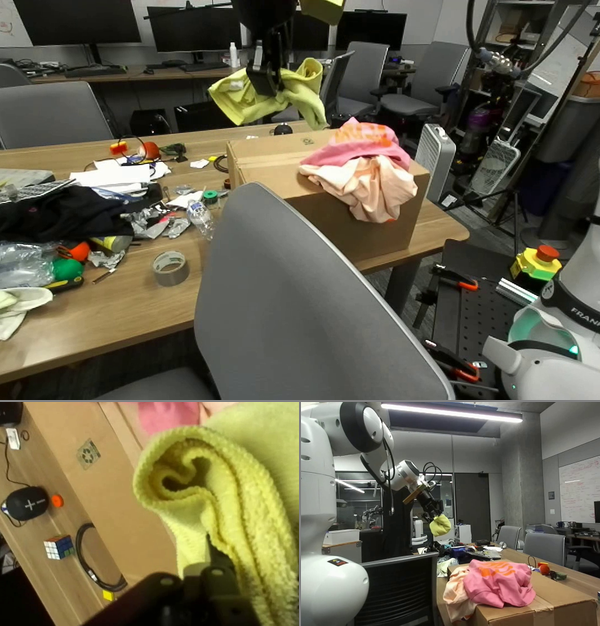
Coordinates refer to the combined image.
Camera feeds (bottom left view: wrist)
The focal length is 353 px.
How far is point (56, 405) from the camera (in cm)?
55.2
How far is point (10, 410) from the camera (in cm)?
100.3
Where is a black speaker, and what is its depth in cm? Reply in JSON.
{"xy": [27, 503], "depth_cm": 103.3}
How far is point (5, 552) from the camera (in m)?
2.936
